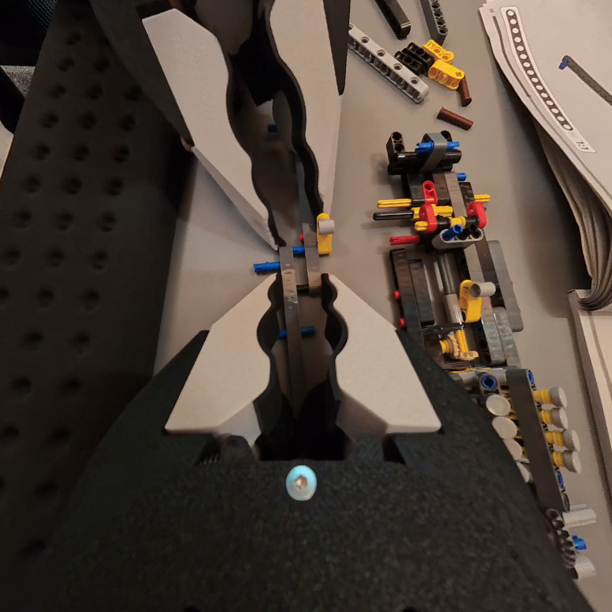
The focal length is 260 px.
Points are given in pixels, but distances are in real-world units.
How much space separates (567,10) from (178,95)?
0.981 ft

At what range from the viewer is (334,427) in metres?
0.136

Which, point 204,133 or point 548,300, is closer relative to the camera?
point 204,133

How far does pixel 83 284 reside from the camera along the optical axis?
0.433 ft

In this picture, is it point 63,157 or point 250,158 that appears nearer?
point 250,158

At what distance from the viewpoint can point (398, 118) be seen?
17.8cm

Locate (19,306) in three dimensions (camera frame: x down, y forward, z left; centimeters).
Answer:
(0.0, 13.0, 14.5)

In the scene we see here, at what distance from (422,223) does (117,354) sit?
16.9 centimetres

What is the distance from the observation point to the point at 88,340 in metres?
0.126

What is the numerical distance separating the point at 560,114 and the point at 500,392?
188mm

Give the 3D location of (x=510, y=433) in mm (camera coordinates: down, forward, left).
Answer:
(49, 98, -78)

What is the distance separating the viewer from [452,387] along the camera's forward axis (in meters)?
0.073

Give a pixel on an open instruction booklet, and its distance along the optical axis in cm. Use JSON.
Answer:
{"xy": [563, 99], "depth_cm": 17.3}

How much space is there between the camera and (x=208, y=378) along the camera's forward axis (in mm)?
76

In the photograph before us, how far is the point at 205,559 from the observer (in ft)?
0.133

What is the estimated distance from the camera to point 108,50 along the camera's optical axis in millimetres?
162

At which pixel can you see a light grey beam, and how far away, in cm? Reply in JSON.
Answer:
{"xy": [387, 62], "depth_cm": 17.7}

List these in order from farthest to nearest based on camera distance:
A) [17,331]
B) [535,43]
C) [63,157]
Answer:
[535,43], [63,157], [17,331]

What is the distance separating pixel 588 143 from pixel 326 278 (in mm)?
183
